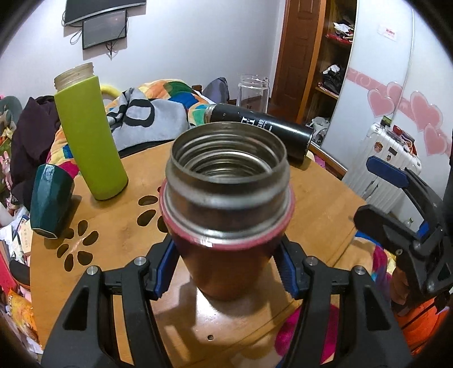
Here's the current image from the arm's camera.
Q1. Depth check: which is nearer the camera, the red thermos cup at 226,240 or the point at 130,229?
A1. red thermos cup at 226,240

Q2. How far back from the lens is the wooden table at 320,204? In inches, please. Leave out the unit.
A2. 8.7

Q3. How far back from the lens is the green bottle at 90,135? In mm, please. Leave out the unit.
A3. 152

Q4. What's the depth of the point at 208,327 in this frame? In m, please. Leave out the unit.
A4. 0.108

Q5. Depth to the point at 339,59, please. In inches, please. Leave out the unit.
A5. 43.2

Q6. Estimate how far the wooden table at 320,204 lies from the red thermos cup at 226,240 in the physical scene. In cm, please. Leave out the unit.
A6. 21.3

